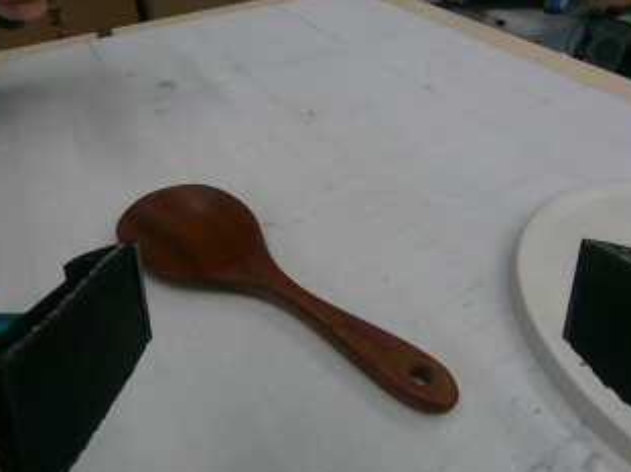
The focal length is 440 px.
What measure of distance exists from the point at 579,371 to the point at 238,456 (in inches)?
5.77

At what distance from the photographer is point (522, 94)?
1.313ft

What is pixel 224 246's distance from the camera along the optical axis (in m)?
0.247

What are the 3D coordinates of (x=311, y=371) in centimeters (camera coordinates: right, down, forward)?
(-0.2, 6.3, 20.3)

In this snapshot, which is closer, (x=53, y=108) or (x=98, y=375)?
(x=98, y=375)

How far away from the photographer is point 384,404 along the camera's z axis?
7.54 inches

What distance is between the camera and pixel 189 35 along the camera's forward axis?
53.8 centimetres

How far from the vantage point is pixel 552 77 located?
0.422 meters

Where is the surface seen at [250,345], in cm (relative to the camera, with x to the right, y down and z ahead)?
(-3.2, 5.3, 21.4)

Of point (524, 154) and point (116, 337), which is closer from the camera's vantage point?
point (116, 337)

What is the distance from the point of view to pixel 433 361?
19.1 cm

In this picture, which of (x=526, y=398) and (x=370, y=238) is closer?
(x=526, y=398)

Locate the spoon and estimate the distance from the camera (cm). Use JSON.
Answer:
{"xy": [274, 280], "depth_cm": 22.7}

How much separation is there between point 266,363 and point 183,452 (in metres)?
0.051

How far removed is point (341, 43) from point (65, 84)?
298mm

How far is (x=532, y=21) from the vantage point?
61.19 inches

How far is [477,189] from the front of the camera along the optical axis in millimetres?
298
